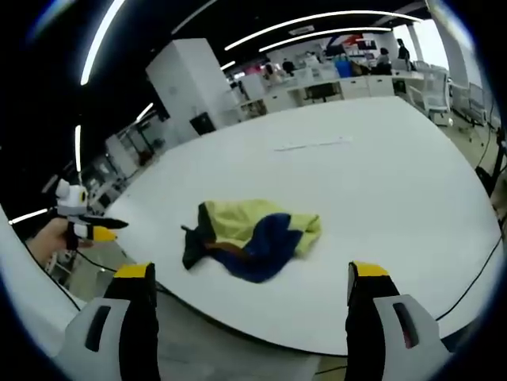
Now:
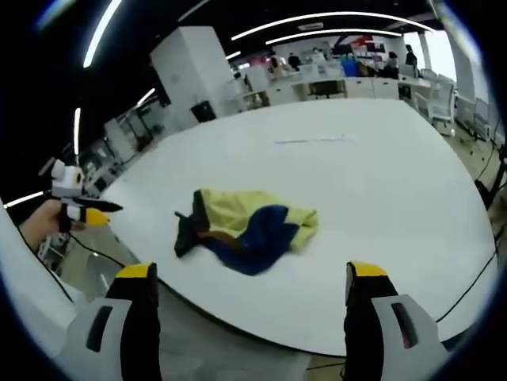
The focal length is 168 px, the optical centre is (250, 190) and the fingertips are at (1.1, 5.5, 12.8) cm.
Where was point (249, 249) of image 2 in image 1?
[254, 257]
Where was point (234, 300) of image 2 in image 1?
[242, 307]
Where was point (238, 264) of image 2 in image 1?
[244, 273]
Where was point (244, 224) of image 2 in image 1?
[249, 233]
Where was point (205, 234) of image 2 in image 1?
[212, 245]
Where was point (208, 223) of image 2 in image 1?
[214, 235]
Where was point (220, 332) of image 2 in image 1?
[229, 339]
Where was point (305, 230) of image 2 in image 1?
[308, 236]
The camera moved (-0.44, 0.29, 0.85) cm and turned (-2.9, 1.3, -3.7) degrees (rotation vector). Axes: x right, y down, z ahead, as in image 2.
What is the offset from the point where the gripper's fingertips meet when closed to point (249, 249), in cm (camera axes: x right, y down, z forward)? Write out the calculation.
Match in image 1: (254, 257)
Lens distortion: small
With the camera's turn undone = (254, 257) rotated by (2.9, -1.3, 3.7) degrees = (246, 247)
Parallax in x = 246 - 249 = -3 px, too small to triangulate
Estimated depth ≈ 27.0 cm
Right of the camera ≈ -0.3 cm
Down from the camera ≈ 9.8 cm
Offset = (right, down, depth) - fingertips = (-0.3, 9.8, 27.0) - (1.1, 5.5, 12.8) = (-1.4, 4.3, 14.2) cm
Between the fingers? no
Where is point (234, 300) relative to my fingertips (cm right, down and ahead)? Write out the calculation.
Match in image 1: (242, 307)
Lens distortion: too large to triangulate
Estimated depth ≈ 23.7 cm
Right of the camera ≈ -2.6 cm
Down from the camera ≈ 18.3 cm
Offset = (right, down, depth) - fingertips = (-2.6, 18.3, 23.7) - (1.1, 5.5, 12.8) = (-3.7, 12.8, 10.9) cm
Between the fingers? no
